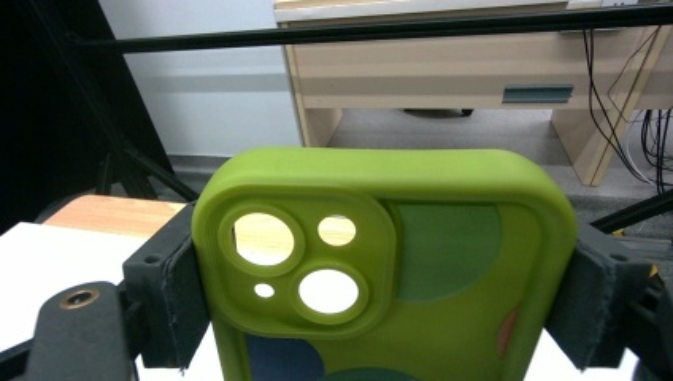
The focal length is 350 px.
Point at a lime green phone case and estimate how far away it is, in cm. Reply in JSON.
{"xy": [411, 300], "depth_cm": 8.1}
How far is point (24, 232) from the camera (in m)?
0.510
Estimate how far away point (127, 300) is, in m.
0.070
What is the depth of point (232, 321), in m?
0.082
